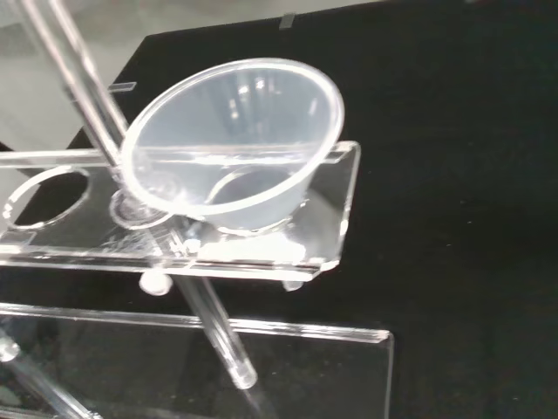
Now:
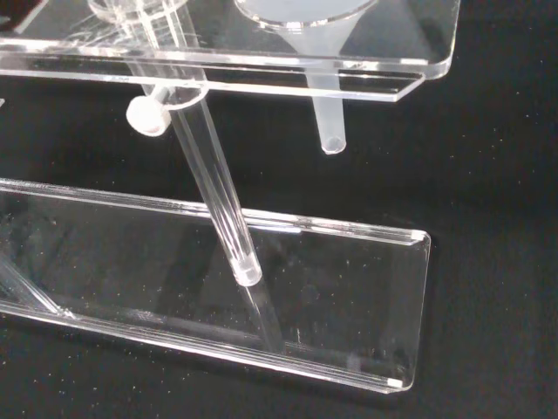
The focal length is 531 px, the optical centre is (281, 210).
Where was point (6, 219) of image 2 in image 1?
[45, 341]
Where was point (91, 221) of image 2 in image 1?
[114, 338]
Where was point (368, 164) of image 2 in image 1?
[341, 272]
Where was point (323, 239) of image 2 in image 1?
[305, 342]
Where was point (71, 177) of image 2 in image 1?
[96, 300]
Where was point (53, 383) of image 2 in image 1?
out of view
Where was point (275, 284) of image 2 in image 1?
[269, 385]
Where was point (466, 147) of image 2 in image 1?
[420, 252]
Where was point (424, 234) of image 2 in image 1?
[388, 333]
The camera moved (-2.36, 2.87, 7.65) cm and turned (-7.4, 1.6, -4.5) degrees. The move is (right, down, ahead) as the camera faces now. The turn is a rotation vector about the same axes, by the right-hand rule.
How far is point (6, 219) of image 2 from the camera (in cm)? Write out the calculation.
Same point in image 1: (45, 341)
Lens distortion: small
Corrected for the turn = (45, 341) rotated by (7.4, -1.6, 4.5) degrees = (25, 252)
Disparity in y = 252 - 219 = 33 px
Pixels from centre = 252 - 210 = 42 px
Depth = (focal length * move down - pixels from centre * move ahead) / disparity = (531 * 2.87 - 42 * 7.65) / 33 = (1523.97 - 321.3) / 33 = 1202.67 / 33 = 36.4 cm
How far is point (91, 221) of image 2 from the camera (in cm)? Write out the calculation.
Same point in image 1: (114, 338)
Lens distortion: small
Corrected for the turn = (114, 338) rotated by (7.4, -1.6, 4.5) degrees = (94, 254)
Disparity in y = 254 - 221 = 33 px
Pixels from centre = 254 - 210 = 44 px
Depth = (focal length * move down - pixels from centre * move ahead) / disparity = (531 * 2.87 - 44 * 7.65) / 33 = (1523.97 - 336.6) / 33 = 1187.37 / 33 = 36.0 cm
